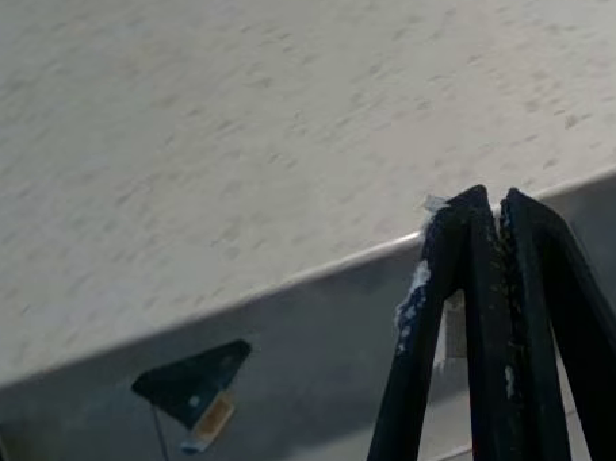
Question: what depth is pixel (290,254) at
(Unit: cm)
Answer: 29.5 centimeters

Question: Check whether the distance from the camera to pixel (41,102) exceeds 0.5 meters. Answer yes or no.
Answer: no

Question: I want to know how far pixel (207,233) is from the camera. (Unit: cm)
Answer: 30.1 centimeters

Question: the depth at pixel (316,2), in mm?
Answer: 332 millimeters

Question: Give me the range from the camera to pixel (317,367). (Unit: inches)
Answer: 44.2 inches

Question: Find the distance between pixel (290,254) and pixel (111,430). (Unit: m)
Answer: 0.891 meters

